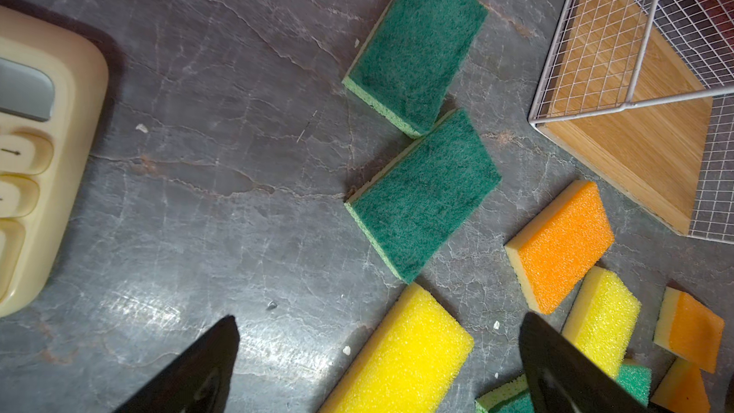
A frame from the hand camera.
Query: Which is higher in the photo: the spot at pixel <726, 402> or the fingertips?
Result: the fingertips
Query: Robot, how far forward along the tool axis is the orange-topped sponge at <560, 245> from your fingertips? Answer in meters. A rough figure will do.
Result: approx. 0.14 meters
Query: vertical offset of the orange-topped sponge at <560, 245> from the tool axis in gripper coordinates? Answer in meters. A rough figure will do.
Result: down 0.09 meters
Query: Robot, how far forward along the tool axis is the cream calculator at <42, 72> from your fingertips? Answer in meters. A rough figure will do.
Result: approx. 0.07 meters
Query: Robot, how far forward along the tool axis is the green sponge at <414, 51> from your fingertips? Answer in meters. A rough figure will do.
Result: approx. 0.16 meters
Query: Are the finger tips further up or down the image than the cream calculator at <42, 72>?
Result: down
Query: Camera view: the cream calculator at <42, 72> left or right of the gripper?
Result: left
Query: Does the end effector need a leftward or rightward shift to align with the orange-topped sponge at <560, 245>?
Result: right
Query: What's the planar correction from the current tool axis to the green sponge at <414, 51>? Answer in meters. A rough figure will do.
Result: right 0.03 meters, up 0.07 meters
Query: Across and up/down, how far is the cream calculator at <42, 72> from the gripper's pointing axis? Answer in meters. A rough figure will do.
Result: left 0.15 meters, up 0.07 meters
